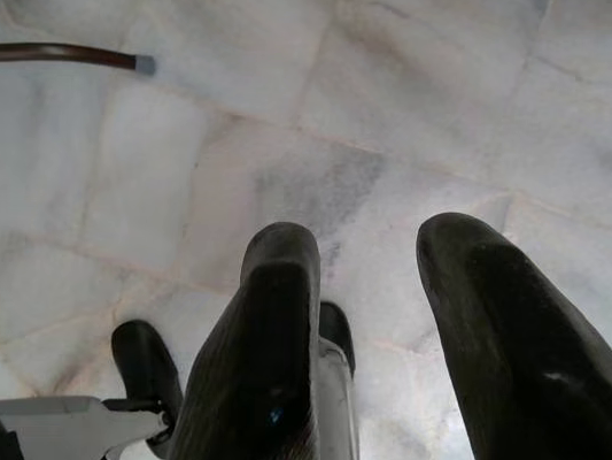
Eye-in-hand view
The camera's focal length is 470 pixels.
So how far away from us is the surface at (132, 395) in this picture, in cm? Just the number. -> 61.7
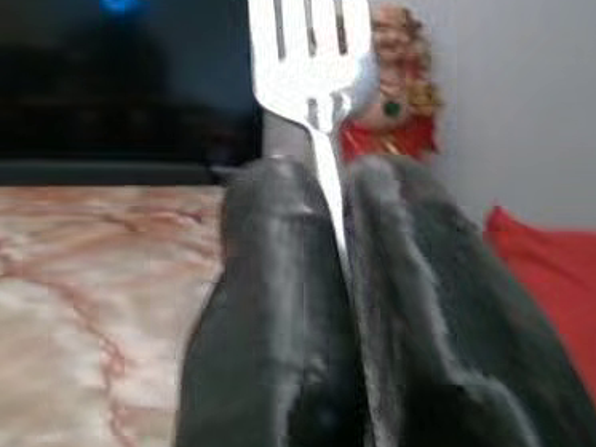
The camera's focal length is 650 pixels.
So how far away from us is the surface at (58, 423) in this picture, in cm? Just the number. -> 34.8
